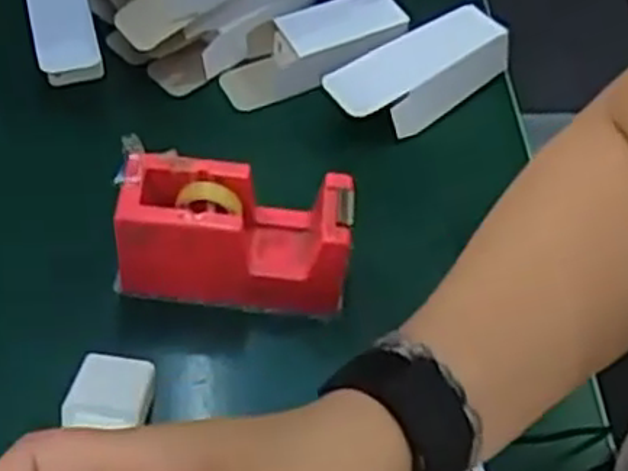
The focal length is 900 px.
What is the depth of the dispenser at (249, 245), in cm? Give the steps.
Edge pixels: (113, 222), (351, 249)
Real span ≈ 13.9 cm
Span in pixels = √((351 − 113)² + (249 − 222)²) = 240 px
Distance = focal length × real span ÷ span in pixels = 900 × 13.9 ÷ 240 = 52.1 cm
